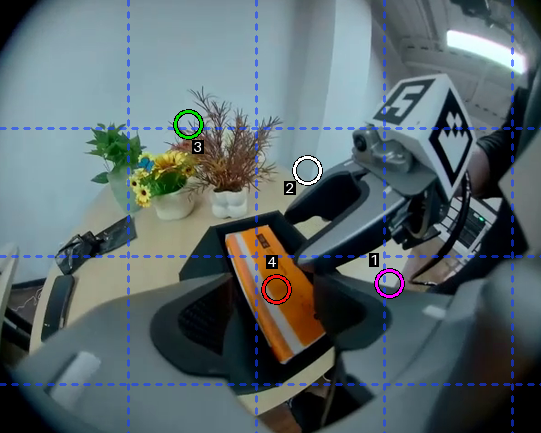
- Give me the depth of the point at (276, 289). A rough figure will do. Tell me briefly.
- Depth: 13 centimetres.
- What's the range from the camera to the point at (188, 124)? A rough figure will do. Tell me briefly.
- About 63 centimetres from the camera.
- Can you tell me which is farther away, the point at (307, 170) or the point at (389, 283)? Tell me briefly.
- The point at (307, 170), by depth.
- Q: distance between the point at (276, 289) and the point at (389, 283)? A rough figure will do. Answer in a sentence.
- It comes to 30 centimetres.
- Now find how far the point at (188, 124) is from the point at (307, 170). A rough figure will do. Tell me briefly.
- Around 93 centimetres.
